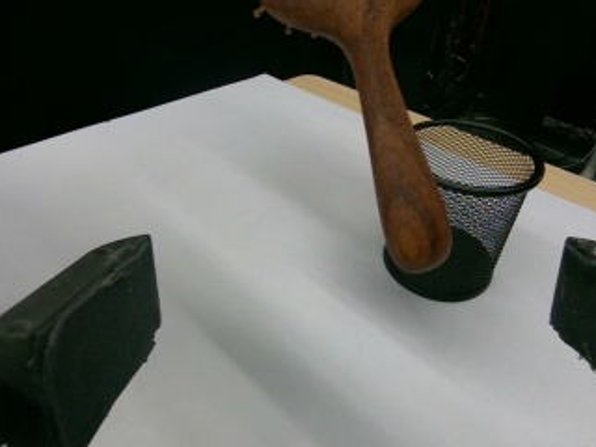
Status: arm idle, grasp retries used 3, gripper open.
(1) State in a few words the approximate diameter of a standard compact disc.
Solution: About 12 centimetres
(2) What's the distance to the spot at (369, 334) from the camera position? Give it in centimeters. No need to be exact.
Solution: 26cm
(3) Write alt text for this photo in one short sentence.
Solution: A wooden brush hangs in front of a black mesh cup on a white surface, between two dark gripper fingers.
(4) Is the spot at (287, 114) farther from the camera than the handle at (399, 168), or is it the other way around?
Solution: the spot at (287, 114)
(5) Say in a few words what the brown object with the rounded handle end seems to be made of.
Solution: Polished wood
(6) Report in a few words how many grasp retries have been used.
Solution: 3 retries
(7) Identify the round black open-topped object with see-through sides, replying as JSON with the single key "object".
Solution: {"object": "mesh cup"}
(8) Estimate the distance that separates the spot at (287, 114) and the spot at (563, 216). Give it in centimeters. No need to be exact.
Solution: 33cm
